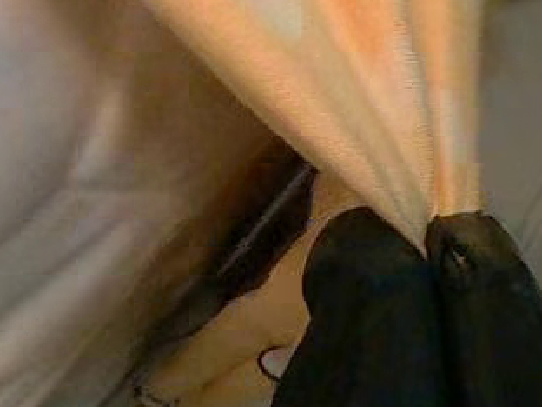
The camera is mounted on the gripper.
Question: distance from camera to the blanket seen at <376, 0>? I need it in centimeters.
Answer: Roughly 8.2 centimeters

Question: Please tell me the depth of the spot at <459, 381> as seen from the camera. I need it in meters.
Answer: Roughly 0.065 meters

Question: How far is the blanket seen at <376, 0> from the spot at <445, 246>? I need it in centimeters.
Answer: Roughly 3.0 centimeters

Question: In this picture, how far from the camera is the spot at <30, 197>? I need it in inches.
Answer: Roughly 5.7 inches

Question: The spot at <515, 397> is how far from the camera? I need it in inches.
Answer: Roughly 2.4 inches

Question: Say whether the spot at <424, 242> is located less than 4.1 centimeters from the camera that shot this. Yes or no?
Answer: No

